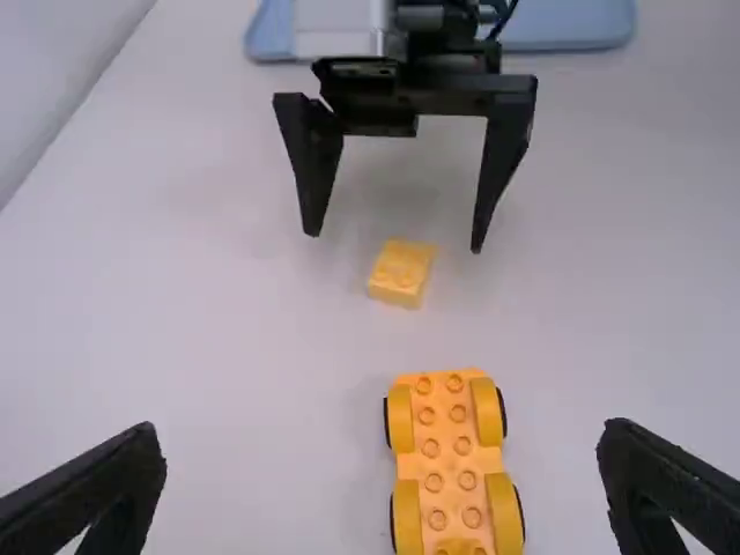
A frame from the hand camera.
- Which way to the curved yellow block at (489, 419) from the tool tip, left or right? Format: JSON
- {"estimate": "right"}
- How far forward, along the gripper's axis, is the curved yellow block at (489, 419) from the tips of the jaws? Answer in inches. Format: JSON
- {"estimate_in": 3.8}
